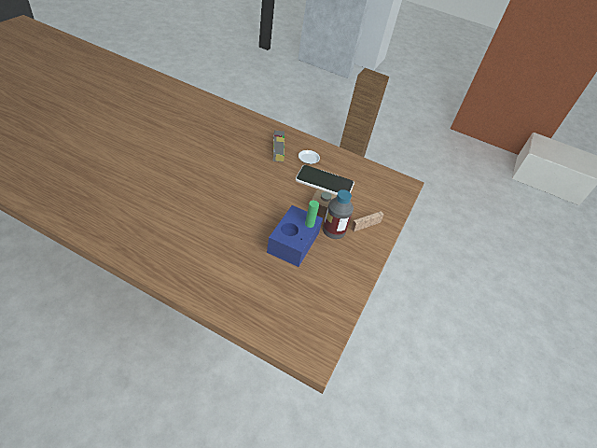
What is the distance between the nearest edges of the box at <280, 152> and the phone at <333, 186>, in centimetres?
5.1
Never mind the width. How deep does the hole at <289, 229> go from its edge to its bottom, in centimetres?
1.6
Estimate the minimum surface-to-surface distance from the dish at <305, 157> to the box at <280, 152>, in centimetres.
3.9
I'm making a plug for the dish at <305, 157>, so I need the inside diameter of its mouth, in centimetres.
5.4
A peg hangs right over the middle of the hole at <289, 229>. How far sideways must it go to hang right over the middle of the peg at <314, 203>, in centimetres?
4.7
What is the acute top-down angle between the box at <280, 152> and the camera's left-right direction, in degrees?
89
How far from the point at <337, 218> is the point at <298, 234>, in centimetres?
9.4
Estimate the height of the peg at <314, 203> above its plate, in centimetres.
6.0
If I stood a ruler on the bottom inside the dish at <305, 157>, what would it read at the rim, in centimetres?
0.7
